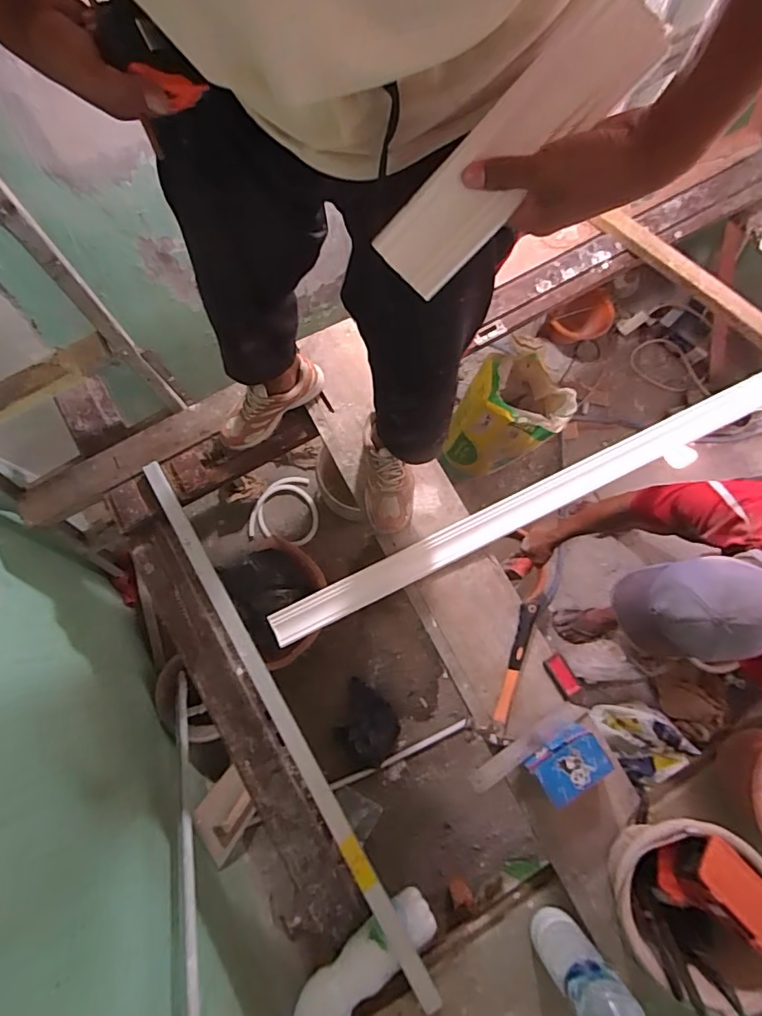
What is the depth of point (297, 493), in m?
1.96
